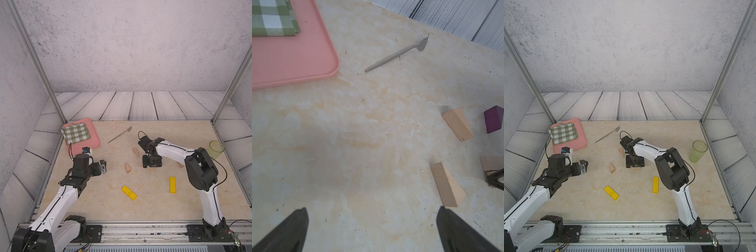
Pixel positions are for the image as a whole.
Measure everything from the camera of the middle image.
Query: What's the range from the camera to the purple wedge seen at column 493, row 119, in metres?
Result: Somewhere near 0.319 m.
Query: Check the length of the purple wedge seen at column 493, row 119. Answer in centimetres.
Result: It's 5.4 cm long.
